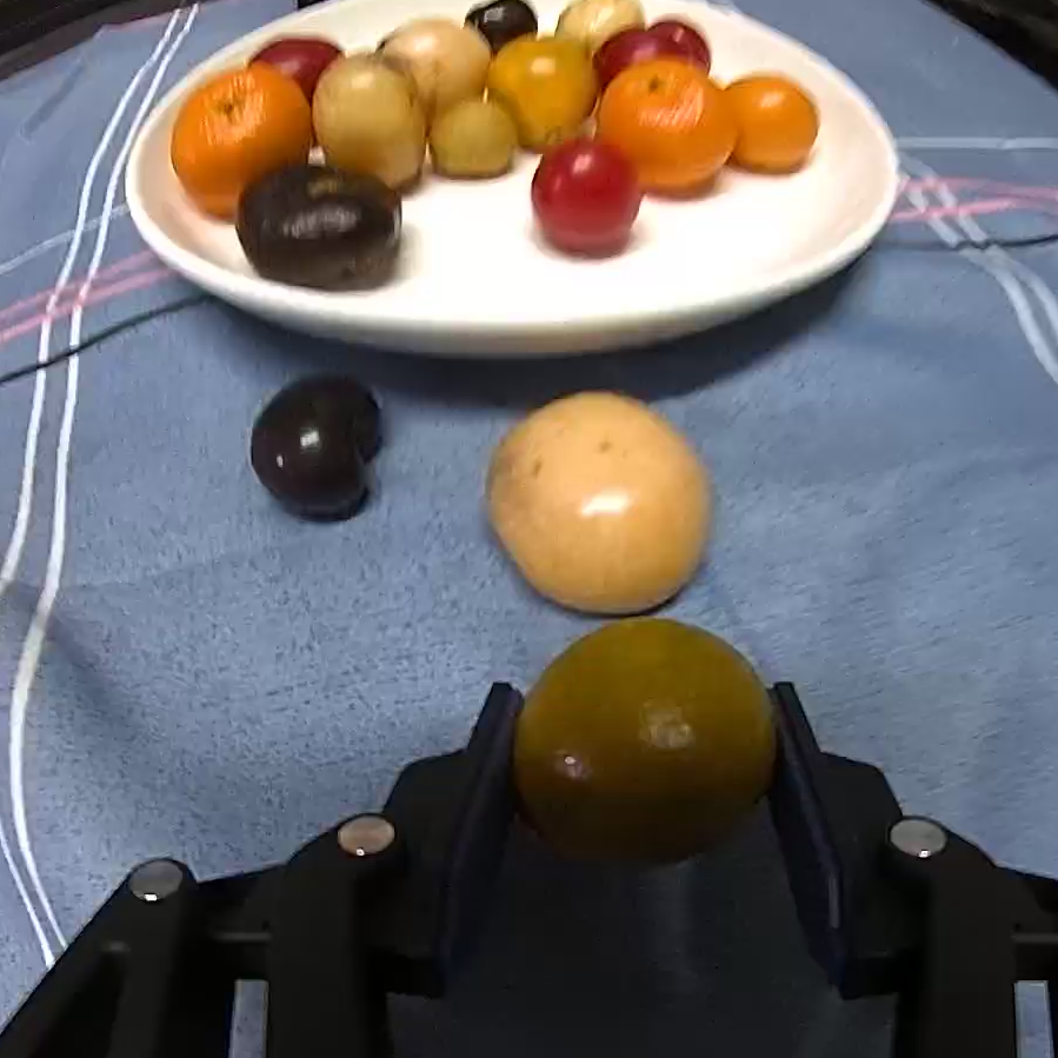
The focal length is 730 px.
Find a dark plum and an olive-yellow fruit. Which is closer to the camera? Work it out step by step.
Dark plum: at (317, 447), depth ≈ 14.1 cm
Olive-yellow fruit: at (646, 740), depth ≈ 9.6 cm
Compare the depths: 9.6 < 14.1
Closer: olive-yellow fruit
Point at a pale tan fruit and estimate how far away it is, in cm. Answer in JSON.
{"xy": [599, 505], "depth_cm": 13.1}
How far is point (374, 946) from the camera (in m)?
0.06
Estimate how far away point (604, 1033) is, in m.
0.10
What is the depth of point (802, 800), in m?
0.09
